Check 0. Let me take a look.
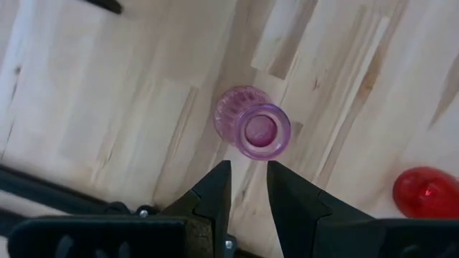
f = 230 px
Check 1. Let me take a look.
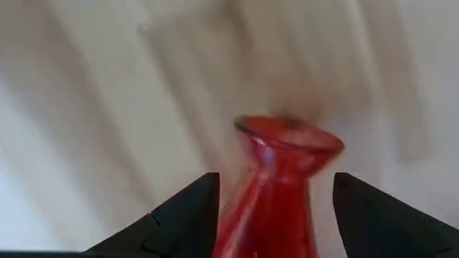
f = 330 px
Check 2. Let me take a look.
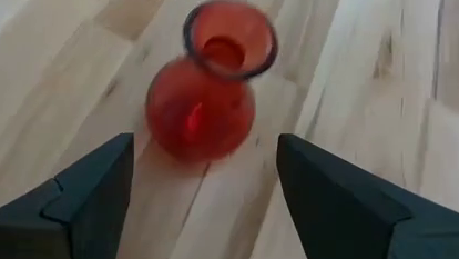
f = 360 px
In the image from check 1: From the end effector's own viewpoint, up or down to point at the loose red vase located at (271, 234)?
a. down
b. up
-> a.
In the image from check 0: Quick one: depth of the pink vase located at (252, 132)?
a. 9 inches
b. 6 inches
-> b.
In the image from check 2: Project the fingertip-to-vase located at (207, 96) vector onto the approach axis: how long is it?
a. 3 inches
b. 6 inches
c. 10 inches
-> a.
